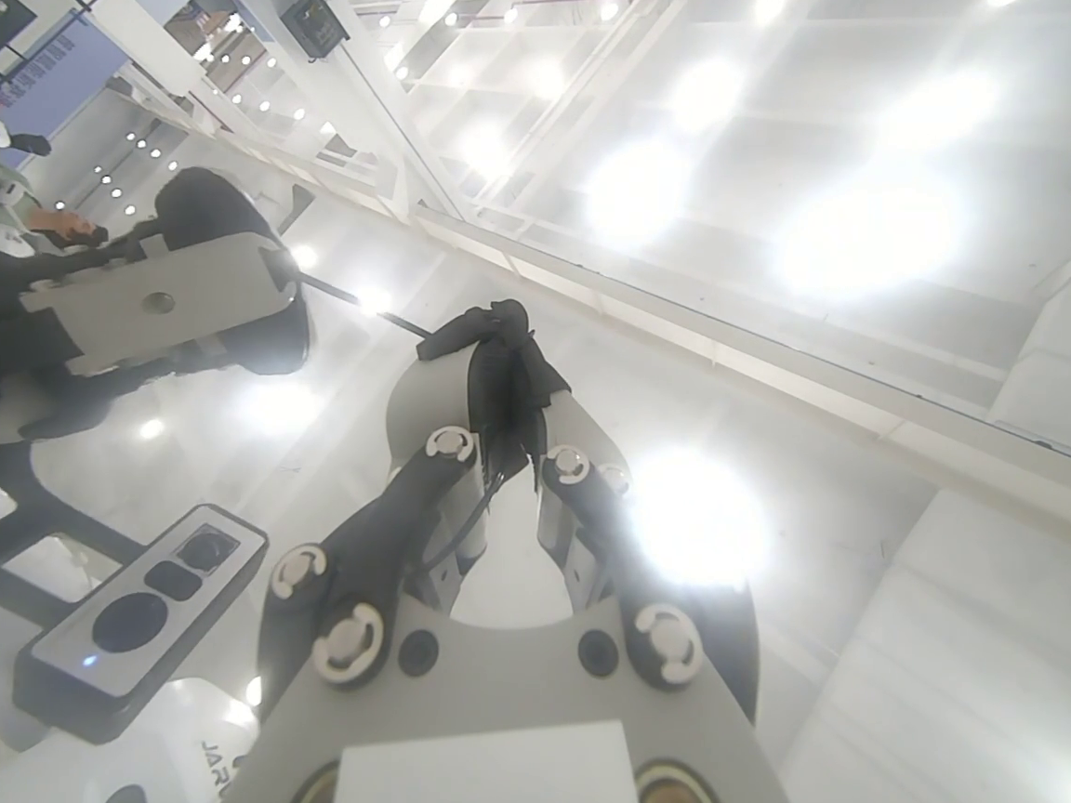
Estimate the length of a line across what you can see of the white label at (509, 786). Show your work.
Physical size: about 3.4 cm
Opposite edges: (337, 786), (634, 786)
Size in the image = 634 - 337 = 297 px
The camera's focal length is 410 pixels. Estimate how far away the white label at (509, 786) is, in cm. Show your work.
Distance = focal length * physical size / size in the image = 410 * 3.4 / 297 = 4.7 cm
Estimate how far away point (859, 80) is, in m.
3.70
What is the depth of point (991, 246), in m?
3.27
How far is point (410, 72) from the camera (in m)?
6.28
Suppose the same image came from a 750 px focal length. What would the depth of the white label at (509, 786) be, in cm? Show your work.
Distance = focal length * physical size / size in the image = 750 * 3.4 / 297 = 8.6 cm
